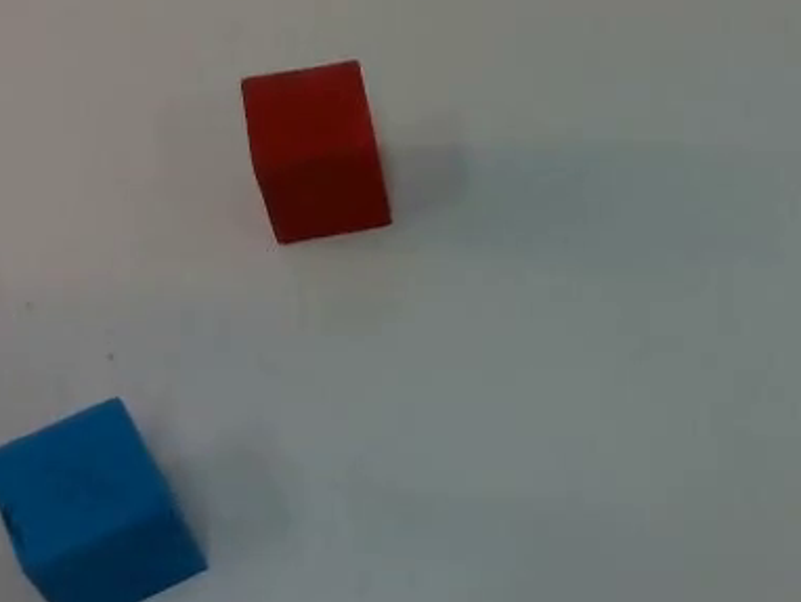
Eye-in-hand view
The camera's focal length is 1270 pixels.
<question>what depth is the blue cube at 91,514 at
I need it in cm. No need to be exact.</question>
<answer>41 centimetres</answer>
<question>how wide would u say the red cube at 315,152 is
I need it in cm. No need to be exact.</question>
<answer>5 centimetres</answer>
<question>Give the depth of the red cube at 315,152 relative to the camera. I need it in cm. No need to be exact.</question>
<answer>49 centimetres</answer>
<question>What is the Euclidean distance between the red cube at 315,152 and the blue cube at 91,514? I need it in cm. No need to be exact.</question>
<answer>17 centimetres</answer>
